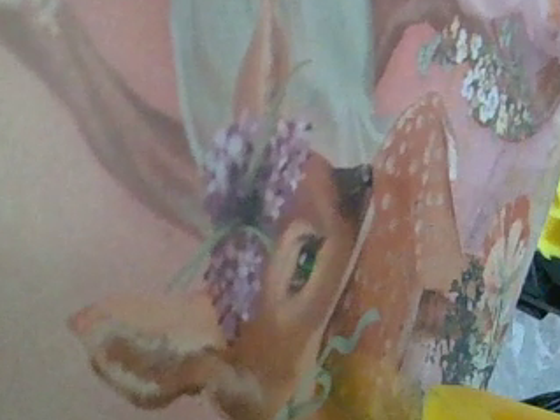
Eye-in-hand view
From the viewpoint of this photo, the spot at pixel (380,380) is 9.4 cm away.
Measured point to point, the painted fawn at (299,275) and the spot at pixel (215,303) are 1.2 cm apart.
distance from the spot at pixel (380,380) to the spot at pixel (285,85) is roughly 4.3 cm
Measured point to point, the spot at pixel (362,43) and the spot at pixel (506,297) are 6.3 cm apart.
